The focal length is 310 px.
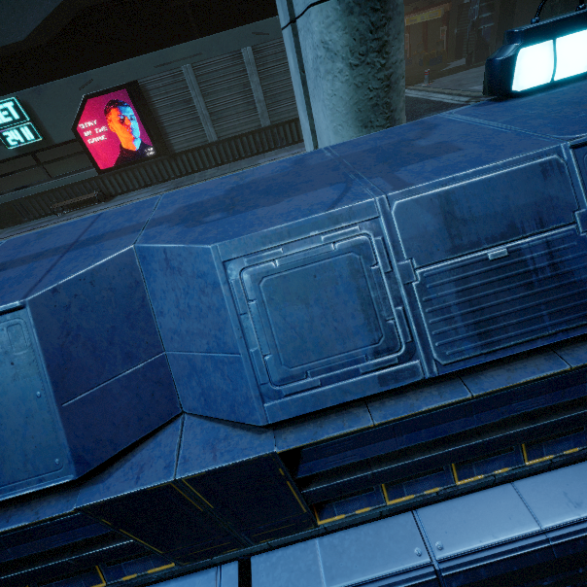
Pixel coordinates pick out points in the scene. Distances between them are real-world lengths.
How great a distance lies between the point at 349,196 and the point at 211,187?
3.94ft

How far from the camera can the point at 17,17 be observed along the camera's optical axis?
8.25m

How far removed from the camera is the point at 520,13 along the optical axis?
532 inches

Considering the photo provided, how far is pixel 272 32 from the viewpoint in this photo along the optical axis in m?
9.19

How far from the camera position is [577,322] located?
4.96 ft

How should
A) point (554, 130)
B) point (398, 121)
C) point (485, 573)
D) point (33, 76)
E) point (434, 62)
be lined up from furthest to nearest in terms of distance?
1. point (434, 62)
2. point (33, 76)
3. point (398, 121)
4. point (485, 573)
5. point (554, 130)

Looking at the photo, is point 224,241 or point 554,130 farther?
point 554,130

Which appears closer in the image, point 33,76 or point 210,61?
point 210,61

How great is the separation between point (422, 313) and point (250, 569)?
2509 millimetres

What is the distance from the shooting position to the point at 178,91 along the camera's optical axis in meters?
9.66

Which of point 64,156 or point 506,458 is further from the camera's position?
point 64,156

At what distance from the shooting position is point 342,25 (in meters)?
2.40

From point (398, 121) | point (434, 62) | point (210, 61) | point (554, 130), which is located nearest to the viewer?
point (554, 130)

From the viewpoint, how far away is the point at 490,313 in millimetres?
1519

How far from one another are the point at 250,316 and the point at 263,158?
1011 centimetres

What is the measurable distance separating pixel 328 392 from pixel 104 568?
214 cm

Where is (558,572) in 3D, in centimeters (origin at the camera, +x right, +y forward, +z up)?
(203, 239, -214)

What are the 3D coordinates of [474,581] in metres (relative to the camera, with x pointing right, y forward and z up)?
(1.17, 2.03, -1.86)

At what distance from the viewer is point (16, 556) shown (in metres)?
1.79

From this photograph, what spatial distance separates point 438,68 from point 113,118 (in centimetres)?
1712

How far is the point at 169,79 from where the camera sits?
944 cm

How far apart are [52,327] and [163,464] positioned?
896 mm

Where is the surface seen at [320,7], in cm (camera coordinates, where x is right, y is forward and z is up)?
(21, 239, 224)
